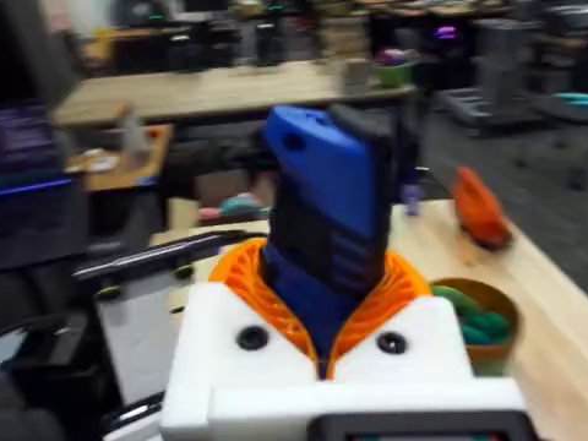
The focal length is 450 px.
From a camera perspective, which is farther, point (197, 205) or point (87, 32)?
point (87, 32)

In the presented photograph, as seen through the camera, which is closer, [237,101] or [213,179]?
[213,179]

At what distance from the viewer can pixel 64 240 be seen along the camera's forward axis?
3.312 feet

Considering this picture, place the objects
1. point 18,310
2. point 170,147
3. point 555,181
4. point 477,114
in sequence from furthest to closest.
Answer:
1. point 477,114
2. point 555,181
3. point 18,310
4. point 170,147

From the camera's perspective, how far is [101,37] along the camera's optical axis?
161.59 inches

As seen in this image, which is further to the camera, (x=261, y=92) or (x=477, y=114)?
(x=477, y=114)

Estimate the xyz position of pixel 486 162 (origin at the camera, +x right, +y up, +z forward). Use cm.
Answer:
(138.8, 41.9, 316.7)

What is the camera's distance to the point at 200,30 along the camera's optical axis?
13.140ft

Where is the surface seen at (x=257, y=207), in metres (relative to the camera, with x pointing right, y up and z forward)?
(-0.092, 0.033, 1.161)

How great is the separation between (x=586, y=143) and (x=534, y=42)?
2.921ft

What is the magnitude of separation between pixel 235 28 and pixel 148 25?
1053 millimetres

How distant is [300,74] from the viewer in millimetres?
2612

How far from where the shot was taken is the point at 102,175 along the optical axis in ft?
4.914

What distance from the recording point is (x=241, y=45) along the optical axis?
14.412ft

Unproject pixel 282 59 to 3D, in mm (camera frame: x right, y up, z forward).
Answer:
(-73, 1040, 2880)

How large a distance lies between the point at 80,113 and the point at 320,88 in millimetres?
1173

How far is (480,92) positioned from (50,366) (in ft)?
13.070

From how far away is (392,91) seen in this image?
7.233ft

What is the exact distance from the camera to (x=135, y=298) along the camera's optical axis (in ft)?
1.275

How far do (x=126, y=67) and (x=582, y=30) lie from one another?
3.534 metres

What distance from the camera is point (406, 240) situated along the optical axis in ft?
3.004

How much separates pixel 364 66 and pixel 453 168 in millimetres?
1268

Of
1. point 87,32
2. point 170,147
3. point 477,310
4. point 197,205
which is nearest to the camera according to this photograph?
point 477,310
